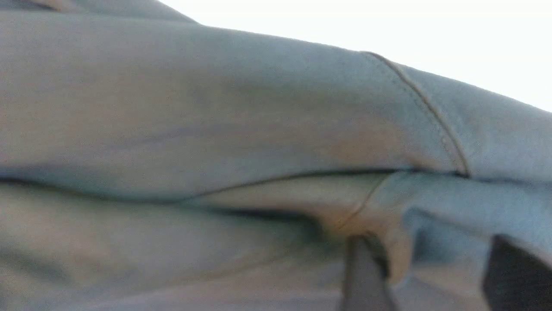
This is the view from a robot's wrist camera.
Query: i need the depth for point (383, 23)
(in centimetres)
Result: around 15.4 cm
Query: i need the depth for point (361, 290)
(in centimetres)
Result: around 8.6 cm
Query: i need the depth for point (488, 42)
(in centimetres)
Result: around 15.6 cm
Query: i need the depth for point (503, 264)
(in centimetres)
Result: around 9.8 cm
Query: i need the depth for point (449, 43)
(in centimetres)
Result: around 15.6 cm
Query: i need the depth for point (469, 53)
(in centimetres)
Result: around 15.7 cm
